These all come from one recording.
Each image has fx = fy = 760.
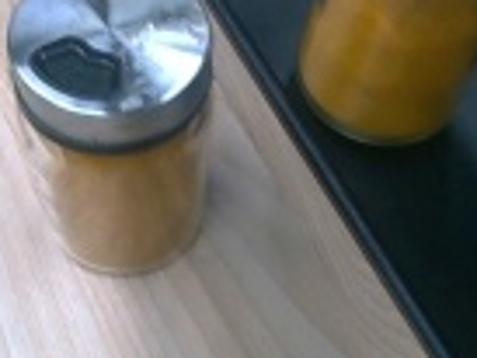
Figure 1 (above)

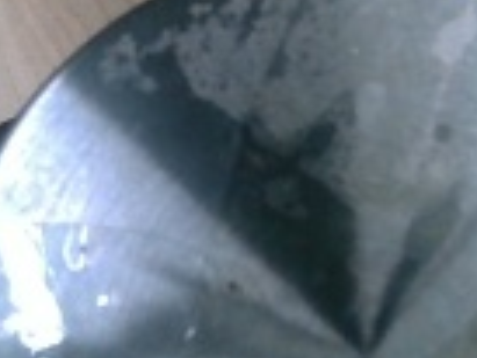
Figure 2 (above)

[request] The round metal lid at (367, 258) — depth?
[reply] 6.7 cm from the camera.
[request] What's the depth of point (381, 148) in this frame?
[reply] It's roughly 6.8 cm from the lens.
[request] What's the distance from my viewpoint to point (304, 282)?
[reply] It's 6.7 cm away.
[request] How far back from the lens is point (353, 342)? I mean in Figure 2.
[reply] I'd say 6.6 cm.
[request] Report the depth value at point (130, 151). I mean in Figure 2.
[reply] 7.0 cm, roughly.
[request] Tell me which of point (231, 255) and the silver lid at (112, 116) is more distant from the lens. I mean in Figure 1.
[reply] My answer is point (231, 255).
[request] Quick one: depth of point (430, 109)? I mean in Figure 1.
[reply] Point (430, 109) sits about 28.0 cm away.
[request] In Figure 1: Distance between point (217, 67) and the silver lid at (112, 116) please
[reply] They're about 13.4 cm apart.
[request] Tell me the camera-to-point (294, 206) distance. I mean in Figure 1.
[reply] Depth: 28.6 cm.
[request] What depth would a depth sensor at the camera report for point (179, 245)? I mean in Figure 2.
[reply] The camera is 6.8 cm from point (179, 245).
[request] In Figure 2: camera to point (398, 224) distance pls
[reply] Roughly 6.7 cm from the viewpoint.
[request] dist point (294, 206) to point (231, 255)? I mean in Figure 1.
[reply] About 3.1 cm apart.
